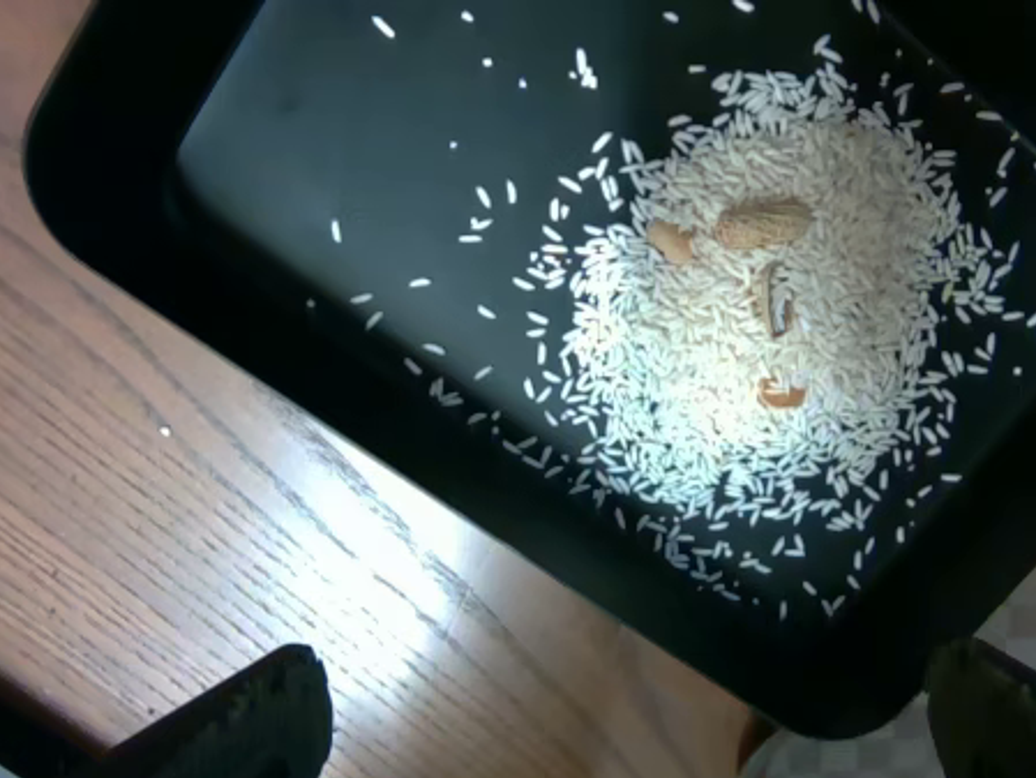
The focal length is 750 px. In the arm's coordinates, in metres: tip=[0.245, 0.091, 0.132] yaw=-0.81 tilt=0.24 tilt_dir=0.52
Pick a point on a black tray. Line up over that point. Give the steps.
Black tray: at (215, 245)
Going straight down, the gripper lands at: (594, 425)
Error right in the picture ≈ -0.110 m
Error up in the picture ≈ 0.053 m
Picture right, in the arm's axes = (cos(yaw), sin(yaw)) = (cos(-0.81), sin(-0.81)) = (0.689, -0.724)
Picture up, in the arm's axes = (-sin(yaw), cos(yaw)) = (0.724, 0.689)
Move = error right × picture right + error up × picture up = -0.110 × (0.689, -0.724) + 0.053 × (0.724, 0.689) = (-0.037, 0.116) m
Goal = tip + move = (0.245, 0.091) + (-0.037, 0.116) = (0.208, 0.207) m
Distance to move = √((-0.037)² + 0.116²) = 0.122 m
Already lined up (within 0.02 m)? 0.122 ≥ 0.02, so no
